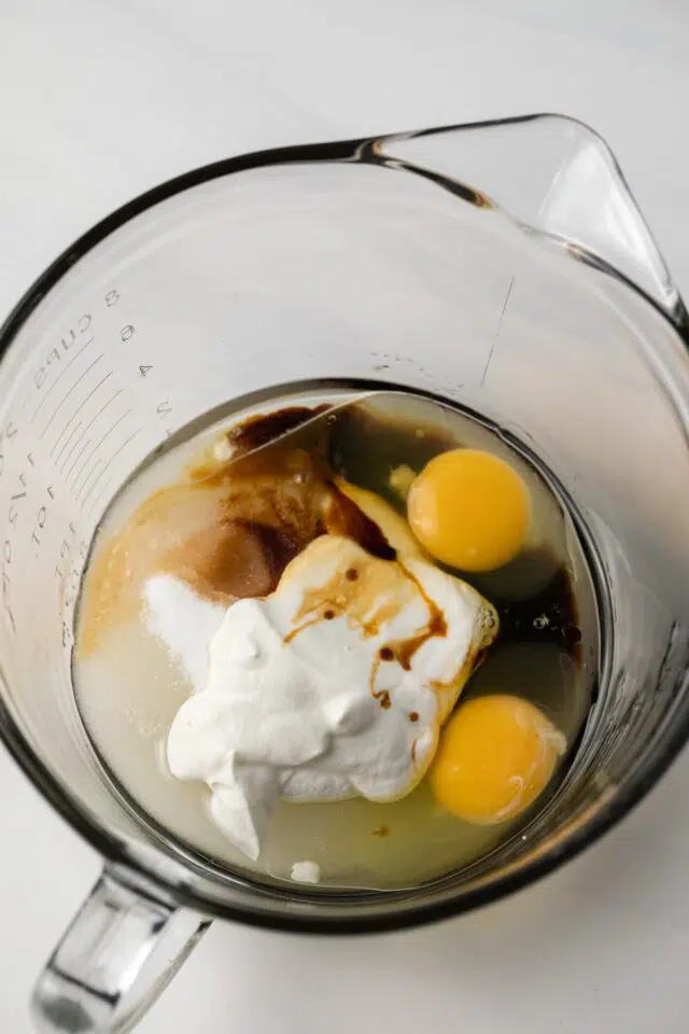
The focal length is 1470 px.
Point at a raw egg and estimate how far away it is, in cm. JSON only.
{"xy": [494, 758], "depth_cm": 39.9}
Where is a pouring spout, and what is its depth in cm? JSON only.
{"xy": [547, 190], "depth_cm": 36.7}
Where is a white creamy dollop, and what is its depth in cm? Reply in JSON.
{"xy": [317, 681], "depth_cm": 39.0}
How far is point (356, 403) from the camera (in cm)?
45.6
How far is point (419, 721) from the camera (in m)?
0.40
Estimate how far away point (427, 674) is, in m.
0.40
